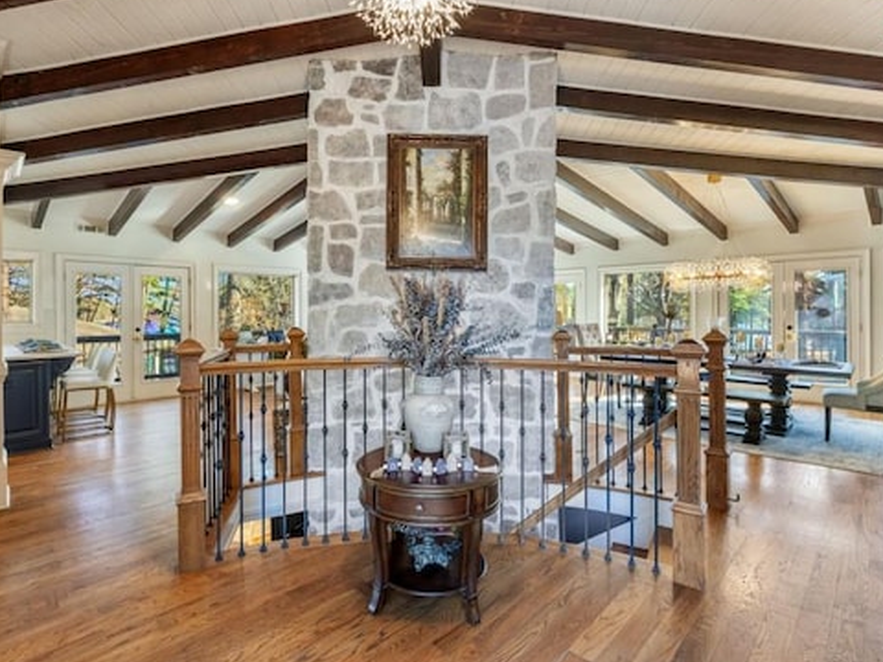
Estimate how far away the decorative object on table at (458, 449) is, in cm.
239.3
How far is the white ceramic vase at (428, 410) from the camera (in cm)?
236.9
